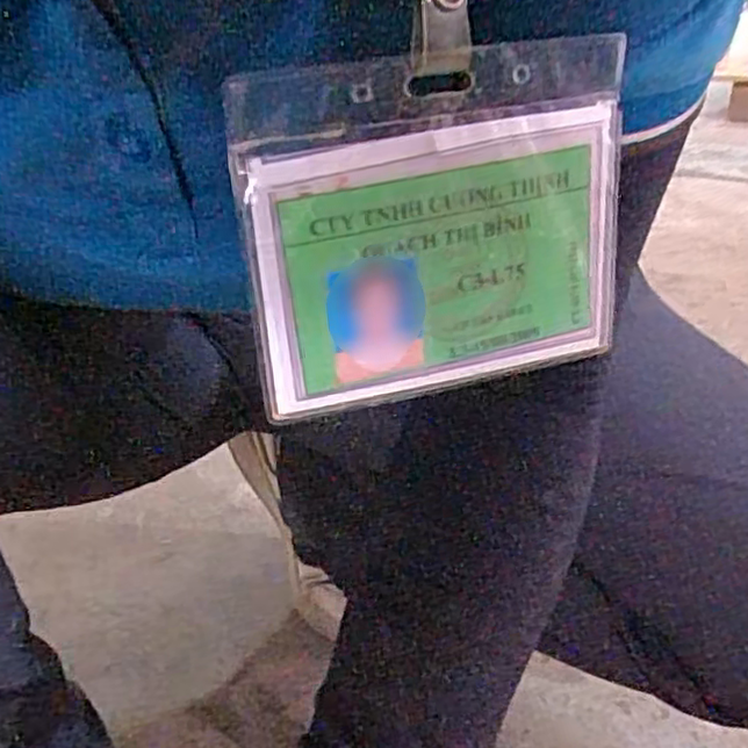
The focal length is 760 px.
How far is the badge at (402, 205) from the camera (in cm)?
18.8
